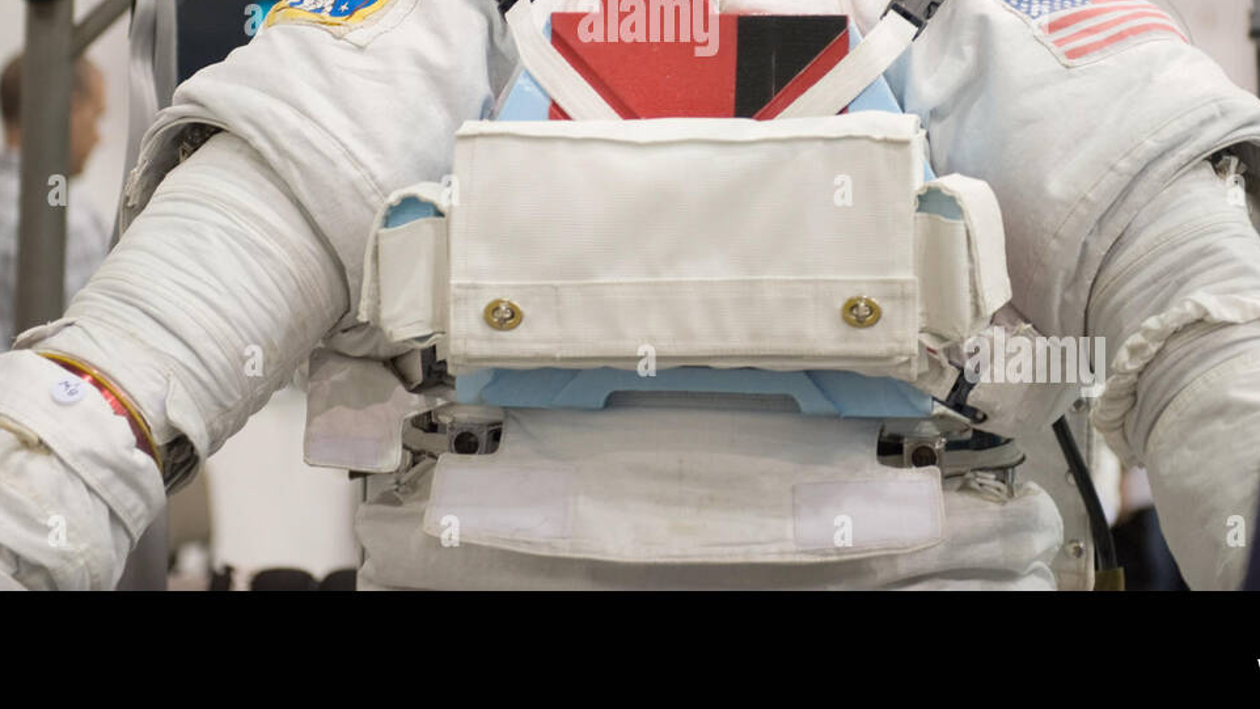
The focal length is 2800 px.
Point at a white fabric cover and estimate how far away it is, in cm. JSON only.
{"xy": [684, 486], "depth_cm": 183.2}
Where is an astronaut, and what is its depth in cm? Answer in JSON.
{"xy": [709, 460], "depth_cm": 183.8}
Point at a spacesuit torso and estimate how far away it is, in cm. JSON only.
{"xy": [728, 456], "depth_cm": 184.0}
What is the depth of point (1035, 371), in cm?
192.4
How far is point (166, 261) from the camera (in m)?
1.854
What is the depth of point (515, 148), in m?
1.784
